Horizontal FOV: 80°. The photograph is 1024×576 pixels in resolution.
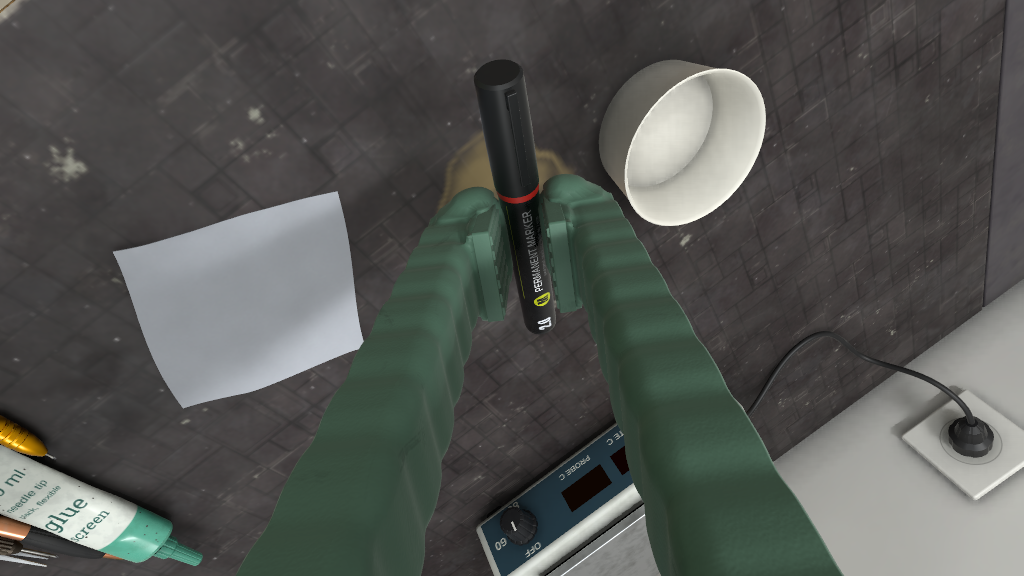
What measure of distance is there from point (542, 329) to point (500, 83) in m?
0.13

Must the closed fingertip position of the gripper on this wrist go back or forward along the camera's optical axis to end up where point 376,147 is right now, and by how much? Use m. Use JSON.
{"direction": "forward", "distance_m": 0.079}

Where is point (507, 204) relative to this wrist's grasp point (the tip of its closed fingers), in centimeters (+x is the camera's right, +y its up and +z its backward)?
(-0.7, 1.1, 1.3)

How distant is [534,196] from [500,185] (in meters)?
0.01

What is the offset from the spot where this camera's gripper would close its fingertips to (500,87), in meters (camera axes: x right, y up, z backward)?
(-0.008, 0.040, 0.053)

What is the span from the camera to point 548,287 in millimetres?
263

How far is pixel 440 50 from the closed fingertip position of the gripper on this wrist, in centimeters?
12.2

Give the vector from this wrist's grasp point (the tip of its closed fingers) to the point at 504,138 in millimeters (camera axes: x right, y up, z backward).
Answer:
(-7, 28, 39)

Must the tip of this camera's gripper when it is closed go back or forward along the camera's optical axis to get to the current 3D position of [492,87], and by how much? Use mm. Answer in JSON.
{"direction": "back", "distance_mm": 52}

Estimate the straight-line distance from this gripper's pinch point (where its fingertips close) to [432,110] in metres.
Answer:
0.12

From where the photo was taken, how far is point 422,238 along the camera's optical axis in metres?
0.21

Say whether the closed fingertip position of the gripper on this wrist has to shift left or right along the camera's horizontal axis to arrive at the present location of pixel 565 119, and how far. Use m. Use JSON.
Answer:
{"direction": "right", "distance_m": 0.025}

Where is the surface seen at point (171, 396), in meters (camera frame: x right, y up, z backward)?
(-0.193, -0.061, -0.347)

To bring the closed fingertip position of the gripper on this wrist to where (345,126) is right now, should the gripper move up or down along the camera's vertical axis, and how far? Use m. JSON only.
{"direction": "up", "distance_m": 0.060}

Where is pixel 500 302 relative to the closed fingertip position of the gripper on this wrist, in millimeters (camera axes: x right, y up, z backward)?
(-9, -24, 28)

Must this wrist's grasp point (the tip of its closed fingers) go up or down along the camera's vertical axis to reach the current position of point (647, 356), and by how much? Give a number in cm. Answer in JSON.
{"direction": "down", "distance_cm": 3.2}

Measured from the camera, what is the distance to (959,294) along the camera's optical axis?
25.48 inches

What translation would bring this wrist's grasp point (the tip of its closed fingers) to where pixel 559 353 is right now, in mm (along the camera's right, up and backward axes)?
(30, -68, -221)

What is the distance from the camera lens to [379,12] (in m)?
0.28
